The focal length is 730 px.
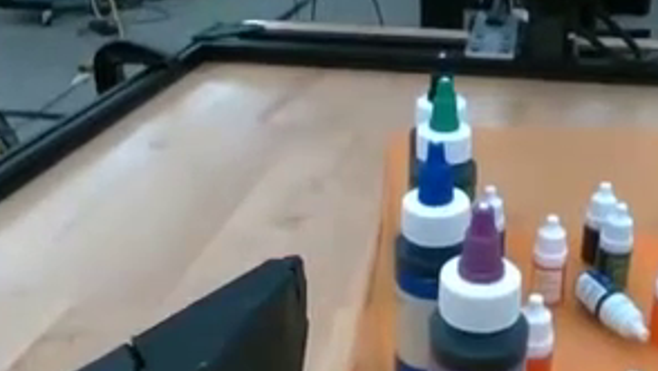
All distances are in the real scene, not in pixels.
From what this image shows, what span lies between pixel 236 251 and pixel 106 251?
77 mm

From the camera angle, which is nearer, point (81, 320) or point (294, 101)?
point (81, 320)

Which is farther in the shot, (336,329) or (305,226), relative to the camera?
(305,226)

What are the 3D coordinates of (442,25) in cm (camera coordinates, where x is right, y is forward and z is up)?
(17.9, 112.0, 25.3)

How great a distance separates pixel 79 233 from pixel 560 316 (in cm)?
29.9

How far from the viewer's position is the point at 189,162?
575 mm

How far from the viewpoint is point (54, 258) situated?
45.6 cm

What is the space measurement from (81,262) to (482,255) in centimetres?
29.2

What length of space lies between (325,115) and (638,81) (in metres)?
0.318

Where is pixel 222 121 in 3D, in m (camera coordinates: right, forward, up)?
(-0.089, 0.645, 0.056)

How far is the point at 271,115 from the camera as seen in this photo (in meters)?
0.658

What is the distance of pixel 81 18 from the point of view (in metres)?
4.351

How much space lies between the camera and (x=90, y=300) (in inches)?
16.34

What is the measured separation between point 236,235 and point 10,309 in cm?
12.7

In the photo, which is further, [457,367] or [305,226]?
[305,226]

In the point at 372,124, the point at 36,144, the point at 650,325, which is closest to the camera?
the point at 650,325

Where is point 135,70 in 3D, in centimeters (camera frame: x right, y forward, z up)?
(-18.9, 75.4, 11.6)

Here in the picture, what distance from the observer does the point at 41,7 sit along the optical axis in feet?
14.514

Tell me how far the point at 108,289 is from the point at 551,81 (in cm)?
47.4

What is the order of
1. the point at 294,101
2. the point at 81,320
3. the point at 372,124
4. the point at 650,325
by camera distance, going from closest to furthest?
the point at 650,325 < the point at 81,320 < the point at 372,124 < the point at 294,101

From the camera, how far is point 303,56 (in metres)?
0.784

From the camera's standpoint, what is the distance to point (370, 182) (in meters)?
0.528

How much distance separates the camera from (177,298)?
1.351 ft
